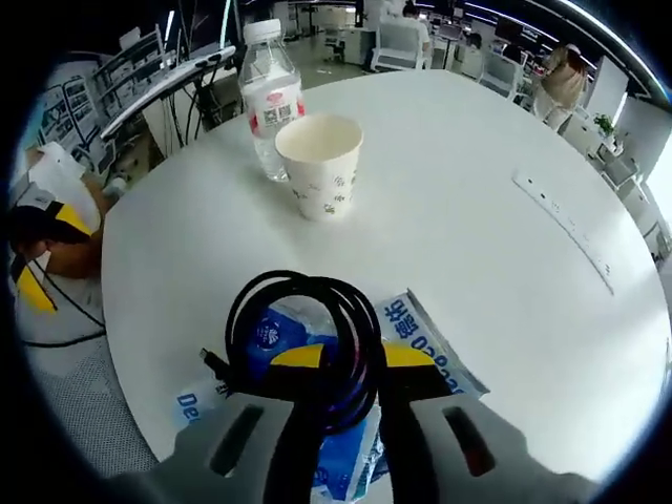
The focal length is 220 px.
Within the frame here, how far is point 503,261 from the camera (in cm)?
18.4

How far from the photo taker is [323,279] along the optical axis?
13.2 centimetres

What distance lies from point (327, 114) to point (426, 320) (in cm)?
18.5

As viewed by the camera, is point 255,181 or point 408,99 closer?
point 255,181

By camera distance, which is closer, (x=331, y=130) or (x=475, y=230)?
(x=331, y=130)

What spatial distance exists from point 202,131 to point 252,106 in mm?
1666

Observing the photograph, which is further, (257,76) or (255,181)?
(255,181)

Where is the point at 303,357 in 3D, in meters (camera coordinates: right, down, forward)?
(-0.018, 0.049, 0.087)

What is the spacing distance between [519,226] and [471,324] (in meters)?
0.148

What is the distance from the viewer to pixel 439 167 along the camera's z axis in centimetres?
25.6

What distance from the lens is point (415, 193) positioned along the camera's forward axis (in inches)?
9.01

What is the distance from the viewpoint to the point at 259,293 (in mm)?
135

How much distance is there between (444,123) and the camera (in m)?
0.330

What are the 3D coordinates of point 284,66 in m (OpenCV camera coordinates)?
(-0.054, -0.154, 0.140)

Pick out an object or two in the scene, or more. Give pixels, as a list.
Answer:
- coiled black cable (315, 326)

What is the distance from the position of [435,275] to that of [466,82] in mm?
821

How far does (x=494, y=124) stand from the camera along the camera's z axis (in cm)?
36.1

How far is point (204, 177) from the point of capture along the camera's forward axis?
0.252 m
